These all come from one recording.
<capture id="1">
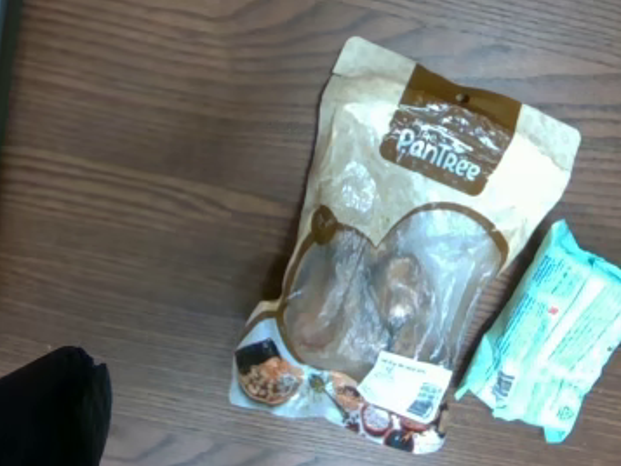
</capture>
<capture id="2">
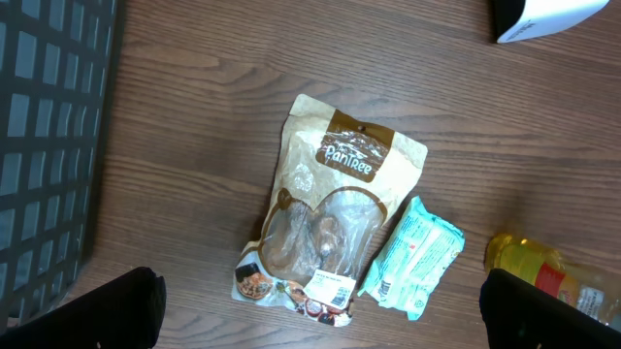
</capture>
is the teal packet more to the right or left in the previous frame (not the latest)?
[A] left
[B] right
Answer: B
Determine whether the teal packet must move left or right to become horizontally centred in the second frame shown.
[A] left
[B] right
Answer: A
